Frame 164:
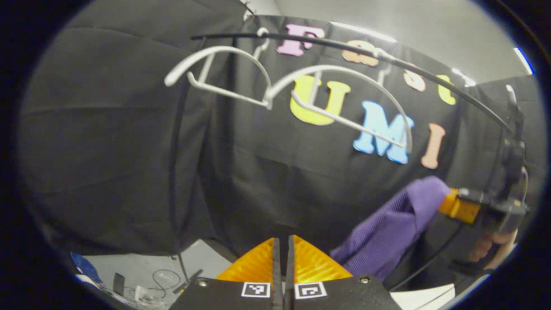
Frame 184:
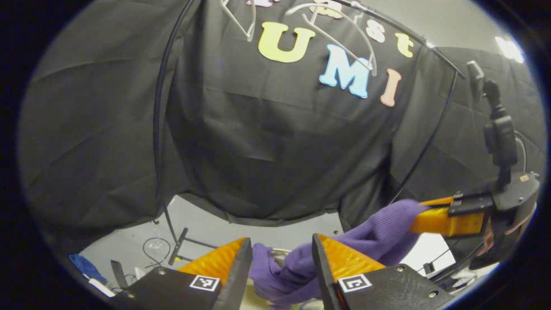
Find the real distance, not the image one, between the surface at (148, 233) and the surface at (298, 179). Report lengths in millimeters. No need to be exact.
1171

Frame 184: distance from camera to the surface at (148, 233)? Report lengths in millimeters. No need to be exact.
918

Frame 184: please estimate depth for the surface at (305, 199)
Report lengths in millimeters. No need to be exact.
1189

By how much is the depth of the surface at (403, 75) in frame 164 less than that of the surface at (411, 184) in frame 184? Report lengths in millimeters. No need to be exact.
236

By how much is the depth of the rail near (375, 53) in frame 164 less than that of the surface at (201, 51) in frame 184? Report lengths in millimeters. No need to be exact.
531

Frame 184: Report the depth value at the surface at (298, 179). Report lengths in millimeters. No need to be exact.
1097

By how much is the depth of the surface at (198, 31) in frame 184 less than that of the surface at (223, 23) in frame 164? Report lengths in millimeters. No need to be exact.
165

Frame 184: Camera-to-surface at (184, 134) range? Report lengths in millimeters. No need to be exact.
988

